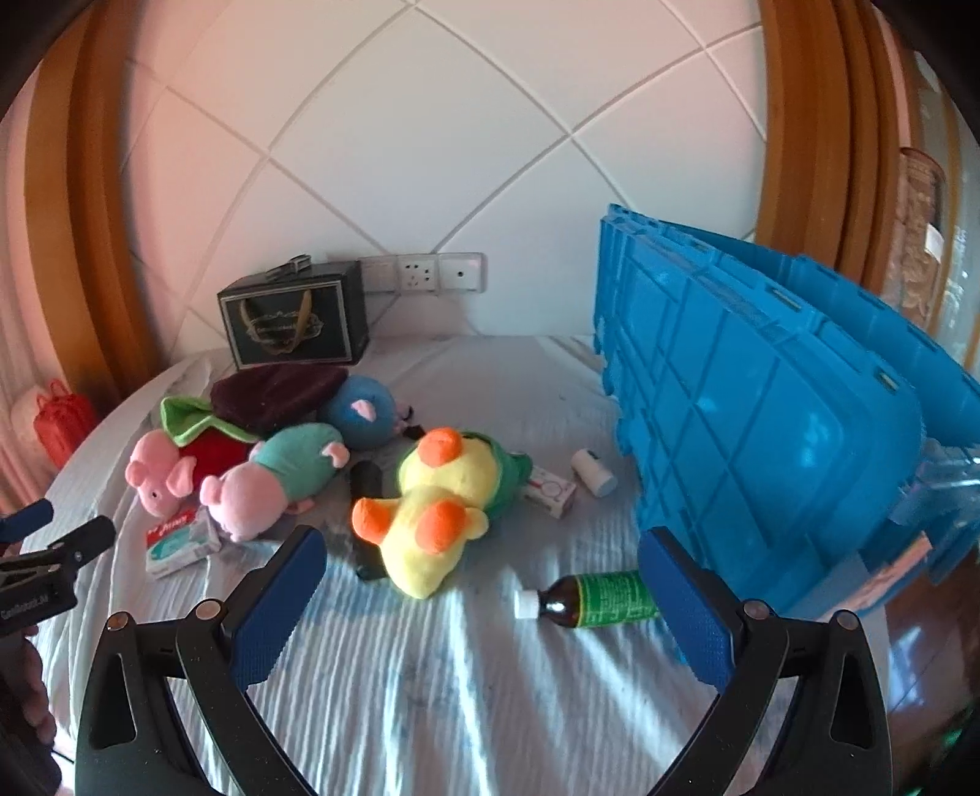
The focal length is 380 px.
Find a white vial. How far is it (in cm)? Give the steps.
Location: (595, 481)
Endpoints: (573, 454), (611, 492)
Apparent size = sqrt((611 - 573)^2 + (492 - 454)^2) = 54 px
True size: about 6.4 cm
Distance from the camera = focal length * true size / apparent size = 380 * 6.4 / 54 = 45.0 cm
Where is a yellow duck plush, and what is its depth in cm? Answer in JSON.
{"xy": [441, 509], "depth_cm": 29.6}
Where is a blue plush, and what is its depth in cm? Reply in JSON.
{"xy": [365, 408], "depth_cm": 41.4}
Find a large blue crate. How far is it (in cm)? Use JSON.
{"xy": [766, 429], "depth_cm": 13.6}
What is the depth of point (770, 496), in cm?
13.0
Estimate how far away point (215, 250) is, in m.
0.599
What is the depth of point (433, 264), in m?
0.670
